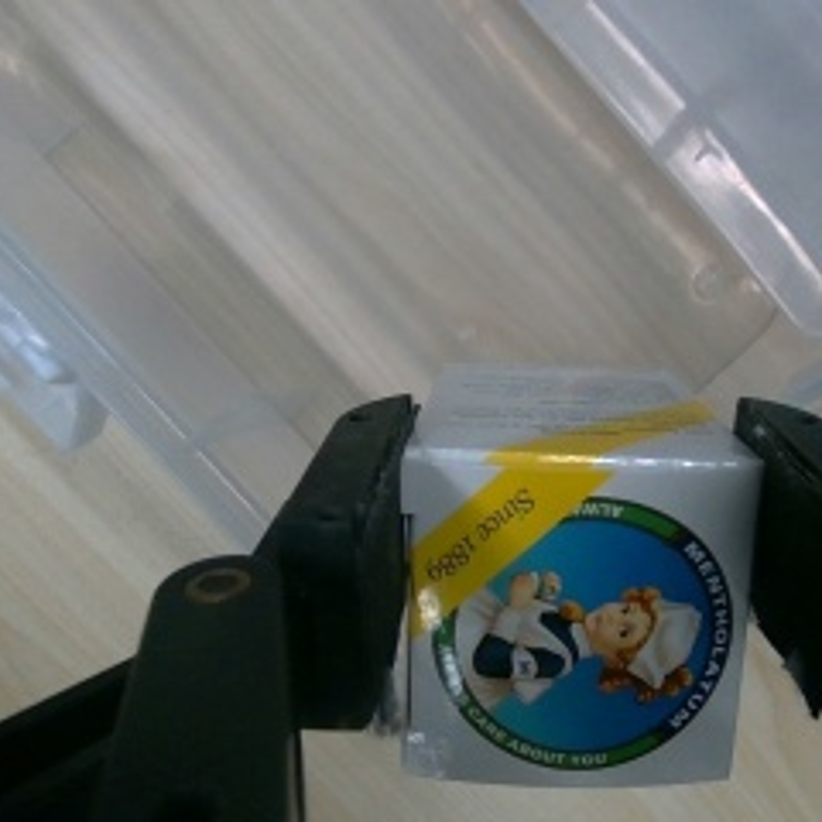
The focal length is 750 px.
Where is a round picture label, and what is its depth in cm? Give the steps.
Location: (583, 649)
Opposite edges: (485, 739), (709, 552)
Apparent span = √((709 − 485)² + (739 − 552)²) = 292 px
Actual span ≈ 3.4 cm
Depth = focal length × actual span / apparent span = 750 × 3.4 / 292 = 8.7 cm
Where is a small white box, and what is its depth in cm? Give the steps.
Location: (583, 477)
Opposite edges: (412, 575), (748, 575)
Apparent span = 748 − 412 = 336 px
Actual span ≈ 3.8 cm
Depth = focal length × actual span / apparent span = 750 × 3.8 / 336 = 8.5 cm
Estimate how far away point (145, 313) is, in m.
0.256
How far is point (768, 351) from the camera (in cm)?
27.4
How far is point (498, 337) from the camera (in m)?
0.266
